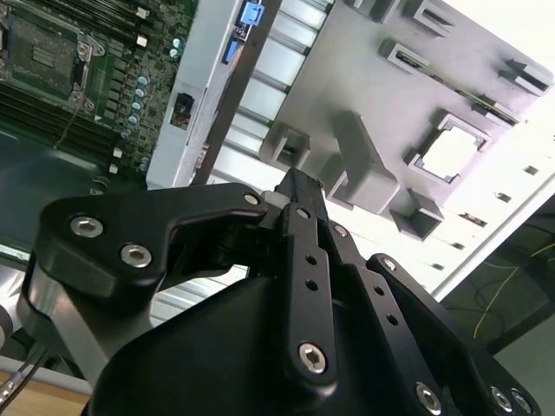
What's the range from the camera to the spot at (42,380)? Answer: It's about 937 millimetres away.
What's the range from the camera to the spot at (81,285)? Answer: It's about 68 millimetres away.
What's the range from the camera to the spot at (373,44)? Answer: It's about 312 millimetres away.
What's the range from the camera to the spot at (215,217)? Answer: It's about 97 millimetres away.
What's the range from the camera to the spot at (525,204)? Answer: It's about 401 millimetres away.
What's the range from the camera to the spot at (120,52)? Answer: It's about 311 millimetres away.
